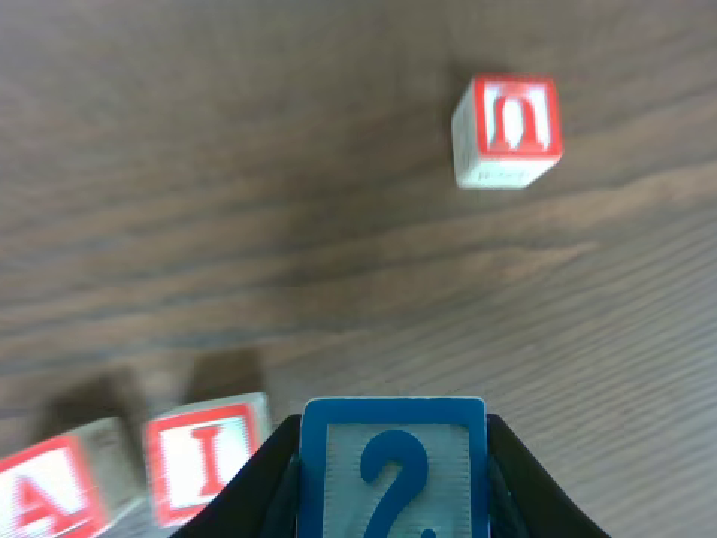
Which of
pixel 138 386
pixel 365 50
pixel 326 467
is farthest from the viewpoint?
pixel 365 50

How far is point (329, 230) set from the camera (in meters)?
0.185

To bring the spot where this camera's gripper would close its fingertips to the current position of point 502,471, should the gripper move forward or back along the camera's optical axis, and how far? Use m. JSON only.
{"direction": "back", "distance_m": 0.026}

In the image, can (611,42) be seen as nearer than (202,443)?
No

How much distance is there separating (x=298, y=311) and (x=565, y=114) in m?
0.137

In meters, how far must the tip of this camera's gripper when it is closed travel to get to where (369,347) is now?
0.085

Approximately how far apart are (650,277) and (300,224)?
0.142 meters

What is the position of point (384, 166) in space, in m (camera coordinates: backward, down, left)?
(-0.190, -0.040, -0.010)

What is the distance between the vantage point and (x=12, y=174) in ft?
0.592

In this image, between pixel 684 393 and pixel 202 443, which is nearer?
pixel 202 443

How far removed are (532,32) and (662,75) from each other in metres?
0.061

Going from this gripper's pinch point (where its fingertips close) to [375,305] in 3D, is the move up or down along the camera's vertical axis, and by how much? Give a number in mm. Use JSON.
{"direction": "up", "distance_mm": 20}

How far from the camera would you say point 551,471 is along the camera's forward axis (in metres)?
0.177

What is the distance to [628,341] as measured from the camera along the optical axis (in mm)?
186

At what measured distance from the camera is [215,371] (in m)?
0.175

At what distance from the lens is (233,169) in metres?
0.186

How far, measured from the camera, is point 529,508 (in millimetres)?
59

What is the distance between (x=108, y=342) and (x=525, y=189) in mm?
166

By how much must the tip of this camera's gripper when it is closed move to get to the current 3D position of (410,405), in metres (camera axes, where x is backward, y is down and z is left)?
(0.018, -0.012, -0.003)

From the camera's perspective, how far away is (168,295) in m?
0.178

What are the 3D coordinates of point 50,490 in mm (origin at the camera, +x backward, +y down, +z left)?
(-139, 62, 85)

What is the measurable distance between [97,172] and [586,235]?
0.189 m

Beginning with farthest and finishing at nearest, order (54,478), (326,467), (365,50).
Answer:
(365,50) > (54,478) > (326,467)

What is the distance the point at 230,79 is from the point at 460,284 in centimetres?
11.9

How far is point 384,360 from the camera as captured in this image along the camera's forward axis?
0.179 m

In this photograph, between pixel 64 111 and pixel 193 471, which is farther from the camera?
pixel 64 111

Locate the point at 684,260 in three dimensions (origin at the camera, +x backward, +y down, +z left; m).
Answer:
(-0.192, -0.003, -0.136)
